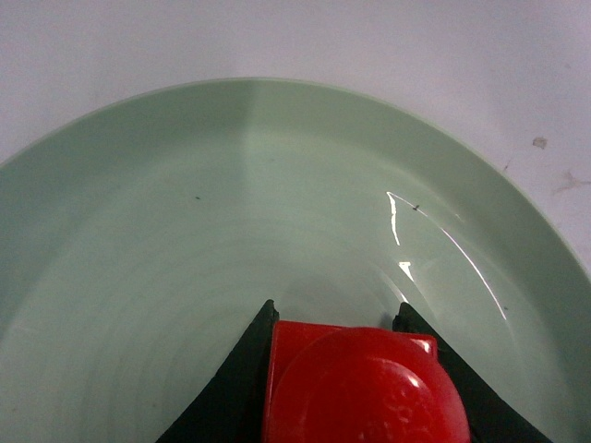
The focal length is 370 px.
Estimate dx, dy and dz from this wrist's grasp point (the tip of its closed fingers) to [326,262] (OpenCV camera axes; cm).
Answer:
(-0.2, -1.2, 1.1)

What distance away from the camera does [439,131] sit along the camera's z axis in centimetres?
11.5

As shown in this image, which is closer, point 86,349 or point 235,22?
point 86,349

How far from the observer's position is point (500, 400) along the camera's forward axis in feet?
0.219

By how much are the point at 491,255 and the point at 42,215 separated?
0.445 feet

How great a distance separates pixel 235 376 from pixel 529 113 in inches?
5.71

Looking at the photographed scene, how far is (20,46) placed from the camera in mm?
149

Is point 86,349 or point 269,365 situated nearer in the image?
point 269,365

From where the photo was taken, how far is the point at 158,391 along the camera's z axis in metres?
0.098

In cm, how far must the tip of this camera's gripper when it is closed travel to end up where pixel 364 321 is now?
1.0

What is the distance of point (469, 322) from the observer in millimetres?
107

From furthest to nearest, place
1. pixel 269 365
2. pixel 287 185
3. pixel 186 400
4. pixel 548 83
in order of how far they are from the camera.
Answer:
1. pixel 548 83
2. pixel 287 185
3. pixel 186 400
4. pixel 269 365

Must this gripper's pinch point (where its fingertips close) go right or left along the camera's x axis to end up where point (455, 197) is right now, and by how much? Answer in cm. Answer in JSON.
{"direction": "right", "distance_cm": 4.0}

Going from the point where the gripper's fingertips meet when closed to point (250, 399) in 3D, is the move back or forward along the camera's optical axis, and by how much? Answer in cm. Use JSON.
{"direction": "back", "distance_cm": 3.6}

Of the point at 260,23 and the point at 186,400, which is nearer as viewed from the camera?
the point at 186,400

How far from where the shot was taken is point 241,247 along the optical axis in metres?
0.113

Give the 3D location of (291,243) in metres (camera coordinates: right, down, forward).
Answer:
(-0.004, 0.005, 0.114)

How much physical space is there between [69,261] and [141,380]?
4.2 cm

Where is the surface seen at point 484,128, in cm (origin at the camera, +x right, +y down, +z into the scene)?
(6.8, -3.7, 13.9)

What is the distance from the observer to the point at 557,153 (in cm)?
13.6

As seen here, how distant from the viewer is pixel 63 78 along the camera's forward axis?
0.142 m

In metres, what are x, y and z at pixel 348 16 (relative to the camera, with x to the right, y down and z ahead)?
(0.020, -0.093, 0.162)

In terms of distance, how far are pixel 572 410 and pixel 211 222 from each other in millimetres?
111

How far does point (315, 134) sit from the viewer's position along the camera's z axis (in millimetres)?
126

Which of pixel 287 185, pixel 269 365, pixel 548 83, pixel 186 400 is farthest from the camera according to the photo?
pixel 548 83

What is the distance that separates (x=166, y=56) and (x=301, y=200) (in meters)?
0.086

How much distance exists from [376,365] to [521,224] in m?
0.075
